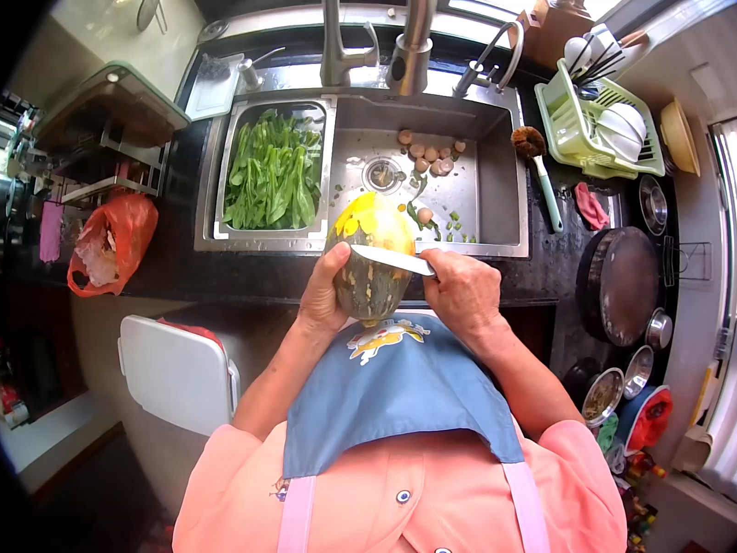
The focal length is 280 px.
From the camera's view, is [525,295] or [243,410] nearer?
[243,410]

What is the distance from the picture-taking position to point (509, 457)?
0.181m

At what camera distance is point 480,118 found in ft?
2.063

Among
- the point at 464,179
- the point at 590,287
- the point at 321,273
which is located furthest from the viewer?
the point at 464,179

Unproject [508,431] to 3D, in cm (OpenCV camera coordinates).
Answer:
(12.8, 14.9, 21.3)

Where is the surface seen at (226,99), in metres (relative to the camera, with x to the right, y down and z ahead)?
(-0.346, -0.404, 0.503)

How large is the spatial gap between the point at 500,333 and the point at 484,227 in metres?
0.523

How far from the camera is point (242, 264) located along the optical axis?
1.777 ft

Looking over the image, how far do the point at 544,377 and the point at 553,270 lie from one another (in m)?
0.375

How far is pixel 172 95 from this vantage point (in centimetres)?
44.1

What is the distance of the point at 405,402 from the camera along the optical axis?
211 mm

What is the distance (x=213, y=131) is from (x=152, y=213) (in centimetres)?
23.1

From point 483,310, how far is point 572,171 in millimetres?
565

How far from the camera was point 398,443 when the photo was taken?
0.207m

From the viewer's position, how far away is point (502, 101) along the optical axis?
55.6cm

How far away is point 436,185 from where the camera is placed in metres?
0.776

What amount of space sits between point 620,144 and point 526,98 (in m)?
0.296

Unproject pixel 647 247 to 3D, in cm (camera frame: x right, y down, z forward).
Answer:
(85.4, -8.5, 54.5)

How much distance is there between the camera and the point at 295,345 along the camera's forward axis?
1.183 feet

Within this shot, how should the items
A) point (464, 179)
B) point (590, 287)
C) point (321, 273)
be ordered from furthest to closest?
point (464, 179)
point (590, 287)
point (321, 273)

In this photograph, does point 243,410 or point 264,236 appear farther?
point 264,236

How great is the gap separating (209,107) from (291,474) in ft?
2.345

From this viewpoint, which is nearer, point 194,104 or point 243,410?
point 243,410
